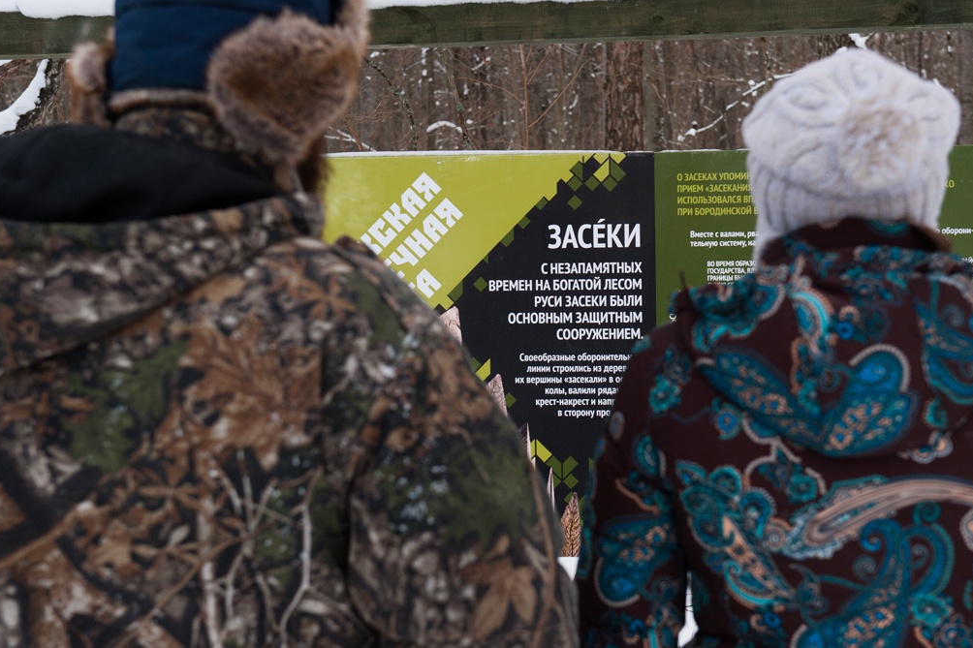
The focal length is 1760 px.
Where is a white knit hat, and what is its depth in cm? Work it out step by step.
Pixel: (850, 144)
Opposite edges: (750, 170), (957, 117)
Size in pixels = sqrt((957 - 750)^2 + (170 - 117)^2) = 214 px
True size: about 22.7 cm
Depth = focal length * true size / size in pixels = 1760 * 22.7 / 214 = 186.7 cm
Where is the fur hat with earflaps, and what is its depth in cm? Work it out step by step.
Pixel: (230, 31)
Opposite edges: (81, 45), (367, 40)
Size in pixels = sqrt((367 - 81)^2 + (45 - 40)^2) = 286 px
True size: about 27.3 cm
Depth = focal length * true size / size in pixels = 1760 * 27.3 / 286 = 168.0 cm
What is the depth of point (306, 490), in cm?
161.2
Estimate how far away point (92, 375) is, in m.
1.603
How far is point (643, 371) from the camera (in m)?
1.923
